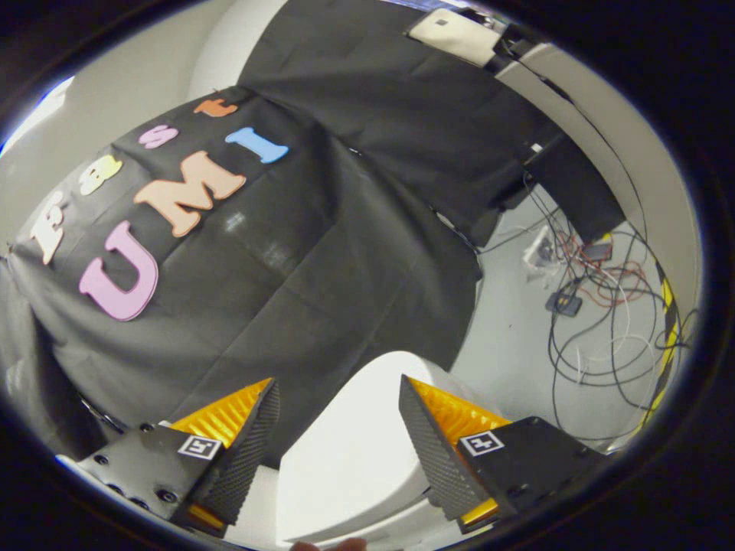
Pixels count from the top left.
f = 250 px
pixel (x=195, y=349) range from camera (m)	0.535
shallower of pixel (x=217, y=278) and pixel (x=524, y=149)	pixel (x=217, y=278)
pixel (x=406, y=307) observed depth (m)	0.863
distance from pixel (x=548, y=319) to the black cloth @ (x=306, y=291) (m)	0.709
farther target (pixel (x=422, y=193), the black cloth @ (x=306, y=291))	pixel (x=422, y=193)
